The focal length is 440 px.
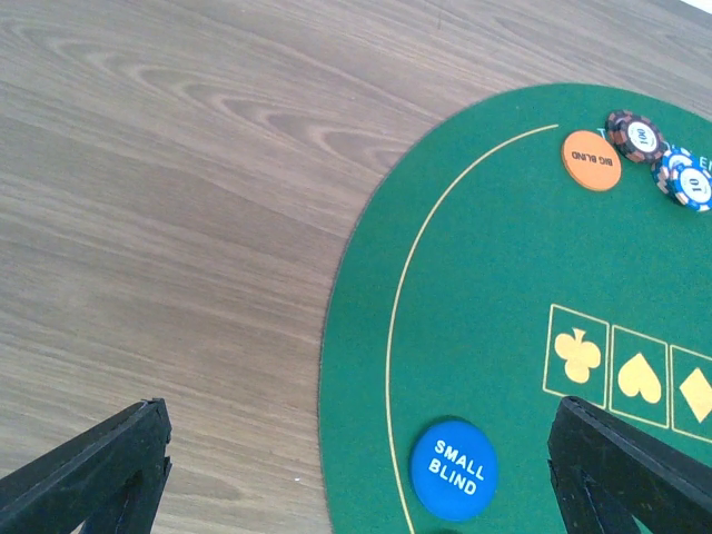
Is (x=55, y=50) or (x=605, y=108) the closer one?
(x=55, y=50)

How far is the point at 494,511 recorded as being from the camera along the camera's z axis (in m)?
0.23

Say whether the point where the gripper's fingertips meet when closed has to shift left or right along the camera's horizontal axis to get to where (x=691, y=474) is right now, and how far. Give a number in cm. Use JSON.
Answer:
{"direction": "right", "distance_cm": 5.0}

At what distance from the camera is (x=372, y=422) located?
22.7 centimetres

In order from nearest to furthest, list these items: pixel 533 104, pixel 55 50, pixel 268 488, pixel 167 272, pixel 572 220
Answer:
pixel 268 488 < pixel 167 272 < pixel 55 50 < pixel 572 220 < pixel 533 104

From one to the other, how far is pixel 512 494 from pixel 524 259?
0.455 ft

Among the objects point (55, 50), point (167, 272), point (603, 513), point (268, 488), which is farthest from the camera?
point (55, 50)

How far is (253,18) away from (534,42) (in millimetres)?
224

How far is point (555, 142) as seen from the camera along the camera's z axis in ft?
1.05

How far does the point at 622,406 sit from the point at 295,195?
237mm

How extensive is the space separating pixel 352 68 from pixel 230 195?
0.13m

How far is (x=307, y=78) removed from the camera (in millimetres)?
289

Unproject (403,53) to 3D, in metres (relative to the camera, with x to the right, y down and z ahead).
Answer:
(0.036, -0.158, 0.315)

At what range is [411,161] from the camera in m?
0.28

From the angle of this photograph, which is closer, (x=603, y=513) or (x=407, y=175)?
(x=603, y=513)

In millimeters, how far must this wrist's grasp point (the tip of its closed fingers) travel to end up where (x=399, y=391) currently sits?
146

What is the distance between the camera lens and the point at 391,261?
25.9 cm

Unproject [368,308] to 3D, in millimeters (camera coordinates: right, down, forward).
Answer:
(8, 21, 246)

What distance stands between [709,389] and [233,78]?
0.37 m

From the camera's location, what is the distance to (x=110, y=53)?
0.858 ft

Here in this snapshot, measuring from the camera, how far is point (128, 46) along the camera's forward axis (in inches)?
10.47

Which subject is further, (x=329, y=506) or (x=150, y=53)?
(x=150, y=53)

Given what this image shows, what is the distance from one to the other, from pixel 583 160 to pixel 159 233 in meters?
0.29

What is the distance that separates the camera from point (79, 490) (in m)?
0.07

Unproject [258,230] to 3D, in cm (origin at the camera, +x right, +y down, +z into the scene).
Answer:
(-5.4, -2.3, 24.8)

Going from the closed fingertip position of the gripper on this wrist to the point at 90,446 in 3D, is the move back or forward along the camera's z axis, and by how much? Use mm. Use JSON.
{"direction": "back", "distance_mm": 26}

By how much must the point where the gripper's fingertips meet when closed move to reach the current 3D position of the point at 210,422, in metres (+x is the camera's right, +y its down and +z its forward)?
(-0.071, 0.039, 0.117)
